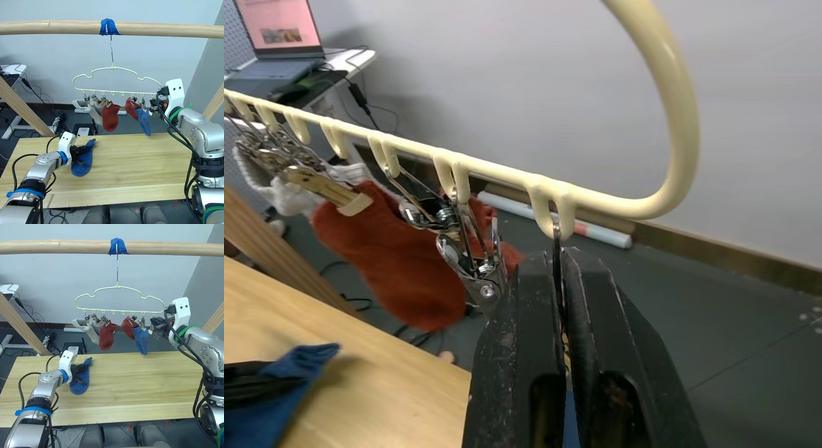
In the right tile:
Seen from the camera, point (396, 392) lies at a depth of 36 centimetres.
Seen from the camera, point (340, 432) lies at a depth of 35 centimetres.
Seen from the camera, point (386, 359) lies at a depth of 39 centimetres.
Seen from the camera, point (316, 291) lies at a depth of 64 centimetres.
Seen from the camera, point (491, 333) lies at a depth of 7 centimetres.
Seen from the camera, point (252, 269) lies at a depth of 52 centimetres.
